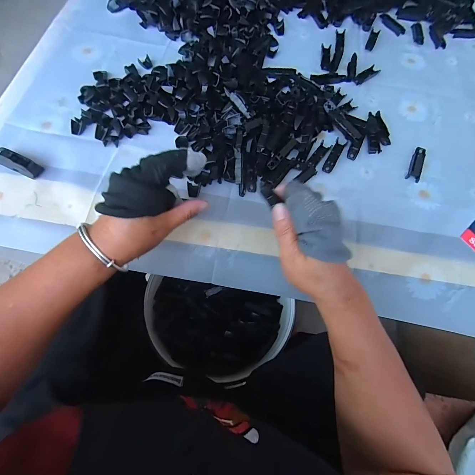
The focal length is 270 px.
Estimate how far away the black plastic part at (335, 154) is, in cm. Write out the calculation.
Endpoints: (340, 143), (324, 172)
Actual size ≈ 5.1 cm
Size in pixels = √((340 − 324)² + (172 − 143)²) = 33 px
Depth = focal length × actual size ÷ size in pixels = 270 × 5.1 ÷ 33 = 41.7 cm
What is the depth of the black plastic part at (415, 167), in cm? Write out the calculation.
Endpoints: (422, 147), (412, 178)
Actual size ≈ 4.9 cm
Size in pixels = √((422 − 412)² + (178 − 147)²) = 33 px
Depth = focal length × actual size ÷ size in pixels = 270 × 4.9 ÷ 33 = 40.1 cm
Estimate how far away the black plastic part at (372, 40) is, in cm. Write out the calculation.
Endpoints: (375, 31), (367, 51)
Actual size ≈ 4.1 cm
Size in pixels = √((375 − 367)² + (51 − 31)²) = 22 px
Depth = focal length × actual size ÷ size in pixels = 270 × 4.1 ÷ 22 = 50.3 cm
